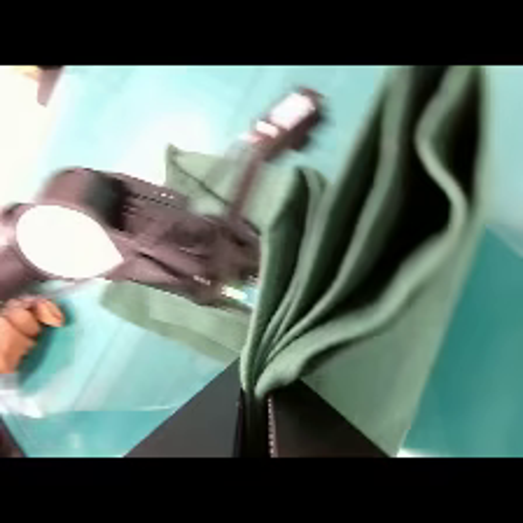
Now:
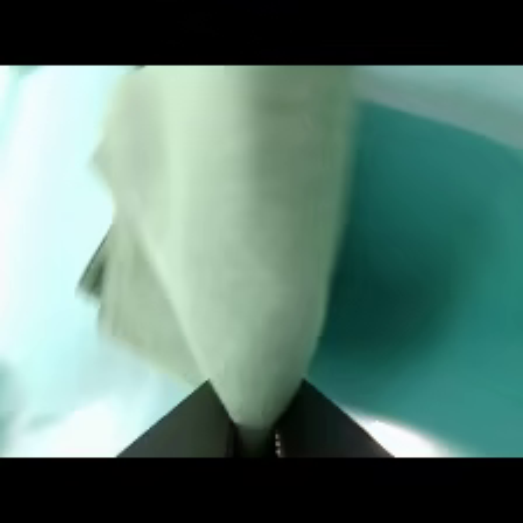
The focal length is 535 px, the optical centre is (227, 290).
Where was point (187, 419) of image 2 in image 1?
on the gripper
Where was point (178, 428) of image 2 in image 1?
on the gripper
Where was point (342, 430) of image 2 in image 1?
on the gripper
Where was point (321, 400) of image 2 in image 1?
on the gripper
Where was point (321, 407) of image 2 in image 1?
on the gripper
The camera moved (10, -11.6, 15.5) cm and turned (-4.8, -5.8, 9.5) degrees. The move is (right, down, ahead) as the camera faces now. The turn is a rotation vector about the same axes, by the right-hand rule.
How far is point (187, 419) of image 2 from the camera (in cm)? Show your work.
In image 1: it moves with the camera, so can't triangulate
Depth by eye ≈ 12.2 cm
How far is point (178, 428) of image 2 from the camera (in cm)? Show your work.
In image 1: it moves with the camera, so can't triangulate
Depth by eye ≈ 11.7 cm
